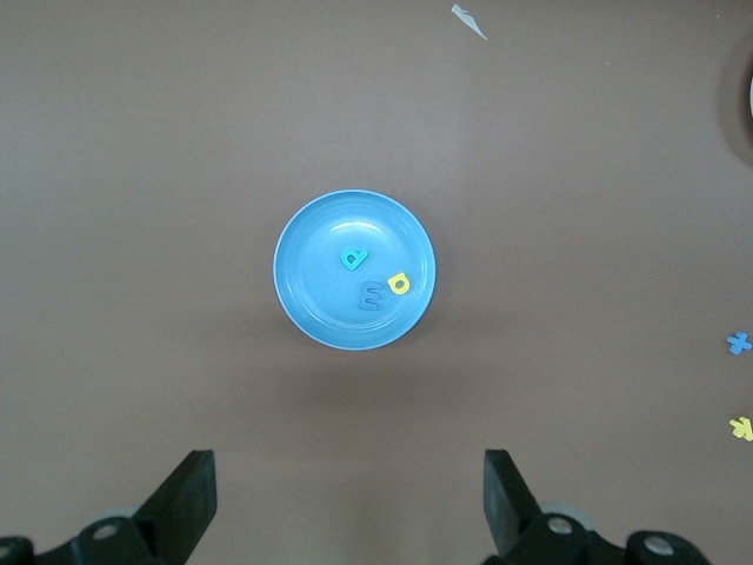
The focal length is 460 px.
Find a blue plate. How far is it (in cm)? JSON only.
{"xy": [312, 300], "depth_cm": 58.0}
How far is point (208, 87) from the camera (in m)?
0.55
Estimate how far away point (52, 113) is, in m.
0.55
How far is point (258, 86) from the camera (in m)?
0.55
